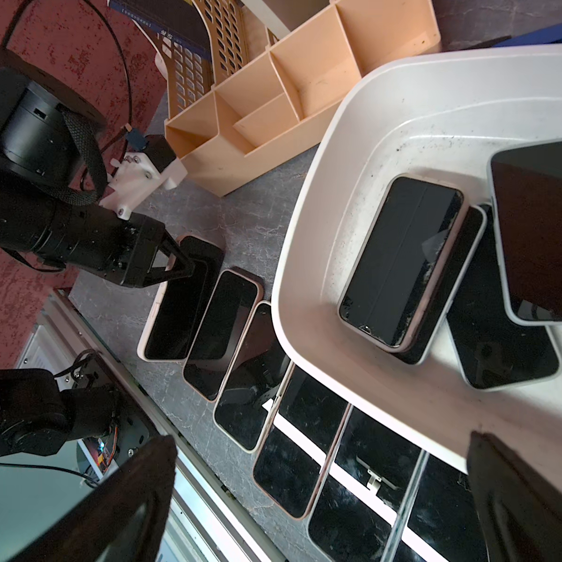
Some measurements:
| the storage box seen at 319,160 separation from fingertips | 0.26 meters |
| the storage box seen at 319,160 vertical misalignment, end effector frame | up: 0.05 meters |
